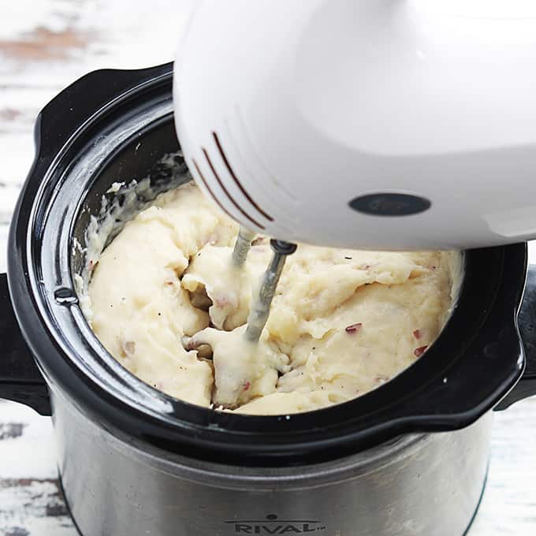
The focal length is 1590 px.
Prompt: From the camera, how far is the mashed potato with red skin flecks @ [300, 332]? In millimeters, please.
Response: 801 millimeters

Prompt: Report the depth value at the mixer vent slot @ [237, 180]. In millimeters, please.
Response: 640 millimeters

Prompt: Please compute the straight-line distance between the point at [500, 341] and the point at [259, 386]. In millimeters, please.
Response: 136 millimeters

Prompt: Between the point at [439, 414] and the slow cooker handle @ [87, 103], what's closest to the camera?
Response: the point at [439, 414]

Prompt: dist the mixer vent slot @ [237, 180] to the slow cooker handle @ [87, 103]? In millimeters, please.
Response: 183 millimeters

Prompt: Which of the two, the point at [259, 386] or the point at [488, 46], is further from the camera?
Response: the point at [259, 386]

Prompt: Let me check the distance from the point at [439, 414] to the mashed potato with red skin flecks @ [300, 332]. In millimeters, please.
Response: 133 millimeters

